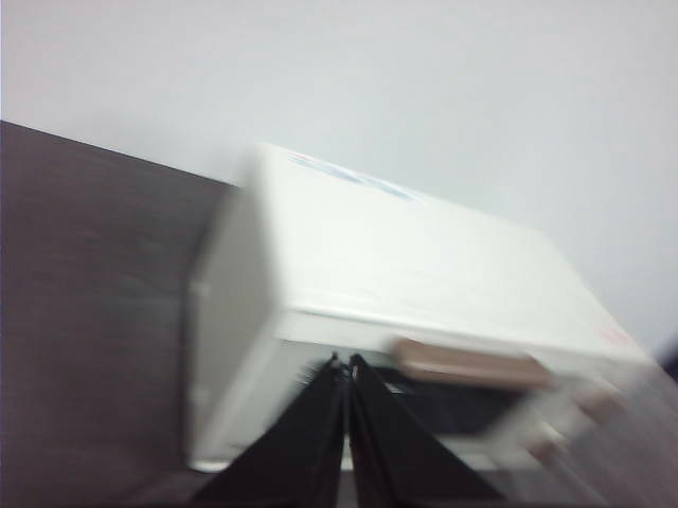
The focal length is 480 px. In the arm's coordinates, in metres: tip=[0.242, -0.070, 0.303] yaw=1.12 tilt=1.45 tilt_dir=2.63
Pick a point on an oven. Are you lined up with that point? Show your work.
Oven: at (413, 287)
Spot straight below the gripper: below the image
Gap right in the image ≈ 0.082 m
Gap up in the image ≈ 0.189 m
Image right, in the arm's axes = (cos(yaw), sin(yaw)) = (cos(1.12), sin(1.12)) = (0.436, 0.900)
Image up, in the arm's axes = (-sin(yaw), cos(yaw)) = (-0.900, 0.436)
Move = gap right × image right + gap up × image up = 0.082 × (0.436, 0.900) + 0.189 × (-0.900, 0.436) = (-0.134, 0.156) m
Goal = tip + move = (0.242, -0.070) + (-0.134, 0.156) = (0.108, 0.086) m
Distance to move = √((-0.134)² + 0.156²) = 0.206 m
Lined up (within 0.02 m)? 0.206 ≥ 0.02, so no
